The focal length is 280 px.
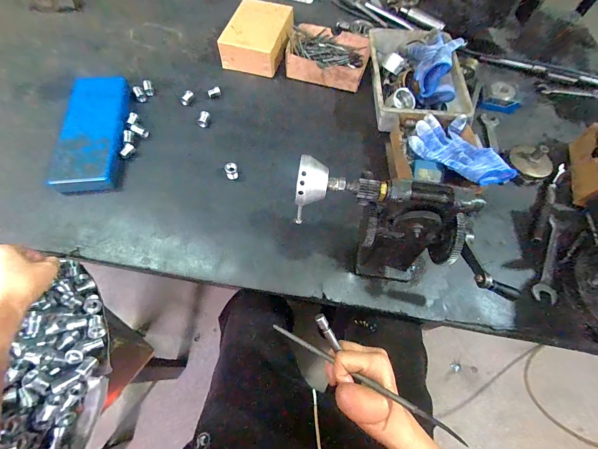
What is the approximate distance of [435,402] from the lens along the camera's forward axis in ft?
2.87

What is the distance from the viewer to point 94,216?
0.45m

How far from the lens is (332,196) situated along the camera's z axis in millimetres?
461

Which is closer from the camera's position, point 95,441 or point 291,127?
point 291,127

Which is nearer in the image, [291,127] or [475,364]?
[291,127]

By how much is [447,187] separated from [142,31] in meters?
0.76

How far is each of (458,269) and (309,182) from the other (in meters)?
0.30

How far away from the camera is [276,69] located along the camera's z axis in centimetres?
63.1

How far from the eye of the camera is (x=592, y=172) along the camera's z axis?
1.581 ft

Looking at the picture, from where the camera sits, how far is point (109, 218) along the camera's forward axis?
0.45 meters

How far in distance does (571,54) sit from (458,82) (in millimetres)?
373

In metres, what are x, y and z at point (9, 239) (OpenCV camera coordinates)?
(-0.424, 0.023, 0.414)

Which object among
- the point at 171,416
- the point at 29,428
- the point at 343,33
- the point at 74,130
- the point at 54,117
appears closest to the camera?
the point at 29,428

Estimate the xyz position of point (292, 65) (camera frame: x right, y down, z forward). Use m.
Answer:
(-0.013, -0.332, 0.591)

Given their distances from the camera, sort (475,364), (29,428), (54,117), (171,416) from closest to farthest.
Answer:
(29,428), (54,117), (171,416), (475,364)

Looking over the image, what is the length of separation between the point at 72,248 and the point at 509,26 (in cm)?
105.0

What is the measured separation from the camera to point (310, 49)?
2.037 feet

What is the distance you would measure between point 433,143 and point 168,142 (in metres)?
0.48

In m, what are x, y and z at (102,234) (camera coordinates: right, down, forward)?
(-0.303, 0.015, 0.437)

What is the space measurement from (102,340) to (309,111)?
0.53 m

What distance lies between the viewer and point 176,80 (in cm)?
59.4

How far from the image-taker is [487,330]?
1.339ft

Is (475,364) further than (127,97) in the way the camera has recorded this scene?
Yes
